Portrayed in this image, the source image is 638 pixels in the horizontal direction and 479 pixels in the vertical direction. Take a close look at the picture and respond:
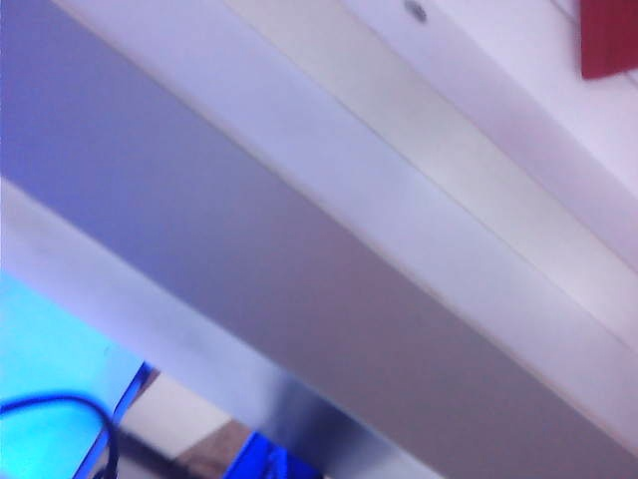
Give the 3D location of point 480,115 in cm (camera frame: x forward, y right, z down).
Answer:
(16.7, 5.7, -4.5)

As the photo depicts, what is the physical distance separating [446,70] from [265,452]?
0.447 ft

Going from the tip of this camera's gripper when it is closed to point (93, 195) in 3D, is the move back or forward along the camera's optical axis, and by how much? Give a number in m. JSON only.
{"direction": "back", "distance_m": 0.022}

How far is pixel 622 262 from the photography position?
18.8 centimetres

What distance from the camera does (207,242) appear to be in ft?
0.26

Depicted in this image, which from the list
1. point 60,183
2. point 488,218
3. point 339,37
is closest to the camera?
point 60,183

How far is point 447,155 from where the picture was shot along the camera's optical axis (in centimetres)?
16.7

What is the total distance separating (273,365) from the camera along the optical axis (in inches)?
3.04

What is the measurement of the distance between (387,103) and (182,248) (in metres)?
0.11

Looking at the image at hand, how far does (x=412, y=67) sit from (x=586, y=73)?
0.180 ft

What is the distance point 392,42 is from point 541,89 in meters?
0.05

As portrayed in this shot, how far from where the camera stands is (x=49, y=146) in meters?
0.07

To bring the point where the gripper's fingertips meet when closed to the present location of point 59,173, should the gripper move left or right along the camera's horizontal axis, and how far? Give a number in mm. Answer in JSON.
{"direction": "left", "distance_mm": 33}

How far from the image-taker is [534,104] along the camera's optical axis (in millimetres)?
160

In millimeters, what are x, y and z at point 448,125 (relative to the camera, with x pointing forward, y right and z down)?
(166, 45, -41)

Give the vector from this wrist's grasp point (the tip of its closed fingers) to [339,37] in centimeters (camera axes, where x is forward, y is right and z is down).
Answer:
(5.8, 1.4, -10.5)

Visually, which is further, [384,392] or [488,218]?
[488,218]

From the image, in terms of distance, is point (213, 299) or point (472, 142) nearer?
point (213, 299)

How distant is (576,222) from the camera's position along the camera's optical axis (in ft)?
0.60

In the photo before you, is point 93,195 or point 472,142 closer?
point 93,195

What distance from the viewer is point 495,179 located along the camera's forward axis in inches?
6.81

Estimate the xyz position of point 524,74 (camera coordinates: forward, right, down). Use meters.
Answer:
(0.155, 0.068, -0.056)

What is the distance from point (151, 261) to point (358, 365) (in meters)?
0.04

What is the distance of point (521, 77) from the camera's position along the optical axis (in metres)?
0.16

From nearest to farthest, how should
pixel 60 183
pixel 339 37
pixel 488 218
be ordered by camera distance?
pixel 60 183, pixel 339 37, pixel 488 218

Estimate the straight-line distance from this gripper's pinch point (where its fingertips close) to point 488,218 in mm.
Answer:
115
